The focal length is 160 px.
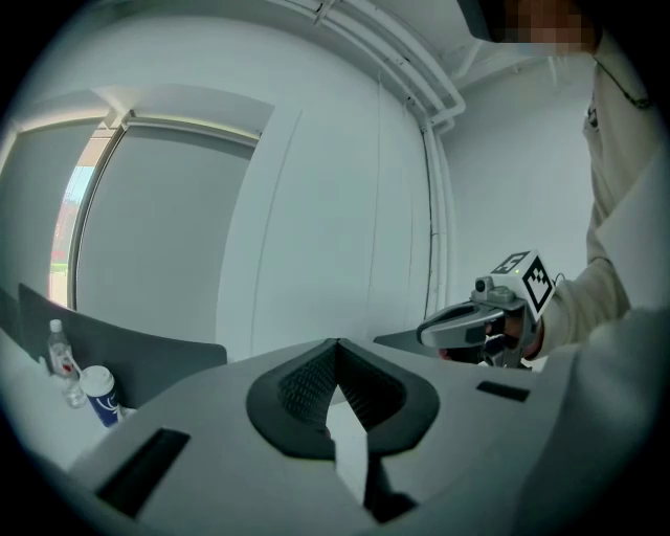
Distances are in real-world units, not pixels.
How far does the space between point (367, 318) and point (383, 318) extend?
0.107 m

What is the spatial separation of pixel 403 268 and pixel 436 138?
4.796ft

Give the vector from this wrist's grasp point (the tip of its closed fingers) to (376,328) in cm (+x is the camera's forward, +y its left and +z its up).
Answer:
(57.0, -17.0, -23.5)

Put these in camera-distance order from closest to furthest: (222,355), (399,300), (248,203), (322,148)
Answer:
(222,355) → (248,203) → (322,148) → (399,300)

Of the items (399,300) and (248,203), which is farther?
(399,300)

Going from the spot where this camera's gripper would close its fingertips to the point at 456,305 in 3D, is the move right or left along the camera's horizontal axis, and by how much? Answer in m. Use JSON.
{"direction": "right", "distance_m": 0.179}

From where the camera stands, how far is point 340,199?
1.928ft

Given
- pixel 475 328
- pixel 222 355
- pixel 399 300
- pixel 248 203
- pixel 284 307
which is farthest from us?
pixel 399 300

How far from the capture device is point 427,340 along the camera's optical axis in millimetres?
163

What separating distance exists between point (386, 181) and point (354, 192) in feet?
0.867

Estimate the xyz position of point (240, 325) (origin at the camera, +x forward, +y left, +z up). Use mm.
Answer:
(363, 254, -158)

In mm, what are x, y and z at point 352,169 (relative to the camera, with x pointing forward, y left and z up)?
(627, -66, 420)

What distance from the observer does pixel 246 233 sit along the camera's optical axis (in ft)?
1.258

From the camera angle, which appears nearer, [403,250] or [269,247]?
[269,247]

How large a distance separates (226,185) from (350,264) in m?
0.586

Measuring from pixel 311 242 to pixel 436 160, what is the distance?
1.279 m

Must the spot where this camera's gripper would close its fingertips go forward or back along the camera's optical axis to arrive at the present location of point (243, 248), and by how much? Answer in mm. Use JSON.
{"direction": "forward", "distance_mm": 268}

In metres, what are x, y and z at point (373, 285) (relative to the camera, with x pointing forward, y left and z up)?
(0.672, -0.156, -0.088)

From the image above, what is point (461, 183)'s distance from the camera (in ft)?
3.696

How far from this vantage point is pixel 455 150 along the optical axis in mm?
1169

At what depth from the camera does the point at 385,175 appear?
0.755 metres

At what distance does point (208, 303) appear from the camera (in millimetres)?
479

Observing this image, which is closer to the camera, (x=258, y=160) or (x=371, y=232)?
(x=258, y=160)

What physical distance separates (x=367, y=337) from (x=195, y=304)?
702mm

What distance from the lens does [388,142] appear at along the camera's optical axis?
31.48 inches

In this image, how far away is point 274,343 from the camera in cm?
43.6

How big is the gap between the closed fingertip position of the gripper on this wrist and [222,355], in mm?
342
